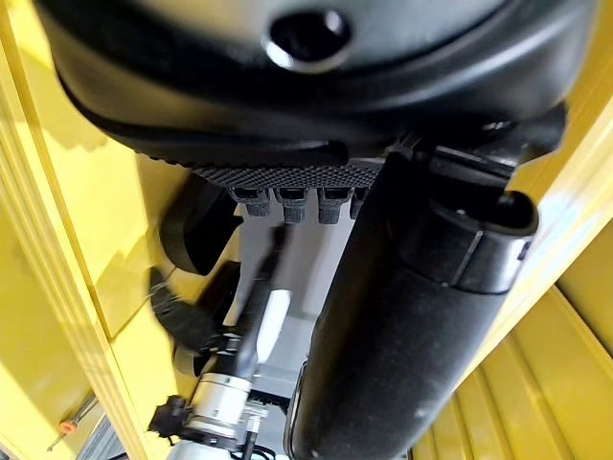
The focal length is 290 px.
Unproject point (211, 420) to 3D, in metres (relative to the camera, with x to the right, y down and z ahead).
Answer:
(-0.100, 0.165, 0.270)

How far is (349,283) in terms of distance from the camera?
0.07 meters

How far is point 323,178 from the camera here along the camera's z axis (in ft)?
0.31

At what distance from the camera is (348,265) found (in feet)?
0.24

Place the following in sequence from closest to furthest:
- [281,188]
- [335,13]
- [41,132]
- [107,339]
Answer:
[335,13] → [281,188] → [41,132] → [107,339]

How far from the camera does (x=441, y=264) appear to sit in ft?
0.19

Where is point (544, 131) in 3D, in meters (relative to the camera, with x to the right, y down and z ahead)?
(0.042, -0.020, 0.053)

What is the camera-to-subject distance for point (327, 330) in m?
0.08

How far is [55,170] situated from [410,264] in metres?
0.30

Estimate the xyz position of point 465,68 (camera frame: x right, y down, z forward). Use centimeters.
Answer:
(2.2, -2.6, 4.4)

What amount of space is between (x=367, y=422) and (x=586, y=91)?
22.0 centimetres

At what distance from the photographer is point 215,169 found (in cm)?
8.7

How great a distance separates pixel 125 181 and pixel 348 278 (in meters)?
0.34

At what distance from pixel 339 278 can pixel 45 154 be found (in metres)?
0.29

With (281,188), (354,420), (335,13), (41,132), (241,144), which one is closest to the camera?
(335,13)

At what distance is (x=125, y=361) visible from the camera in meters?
0.40

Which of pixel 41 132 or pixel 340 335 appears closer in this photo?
pixel 340 335

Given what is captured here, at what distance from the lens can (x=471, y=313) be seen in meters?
0.06

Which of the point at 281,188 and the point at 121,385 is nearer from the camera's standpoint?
the point at 281,188

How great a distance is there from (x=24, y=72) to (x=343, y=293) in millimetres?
281

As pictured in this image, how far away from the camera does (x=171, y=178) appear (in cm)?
40.1

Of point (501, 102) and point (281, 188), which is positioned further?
point (281, 188)

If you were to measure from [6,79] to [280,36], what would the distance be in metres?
0.28
